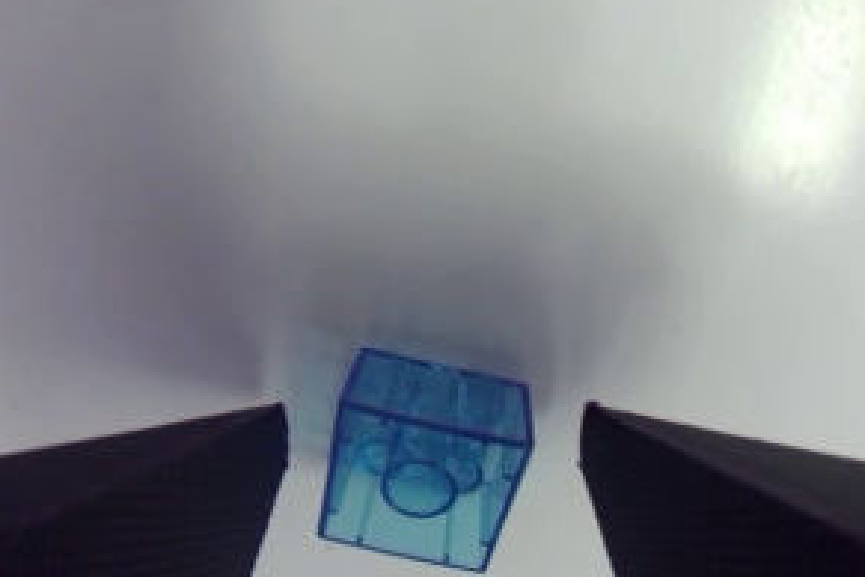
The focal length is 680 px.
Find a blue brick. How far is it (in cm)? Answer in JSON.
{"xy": [423, 453], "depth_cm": 10.7}
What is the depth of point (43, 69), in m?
0.111
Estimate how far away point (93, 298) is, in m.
0.127
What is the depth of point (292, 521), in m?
0.142
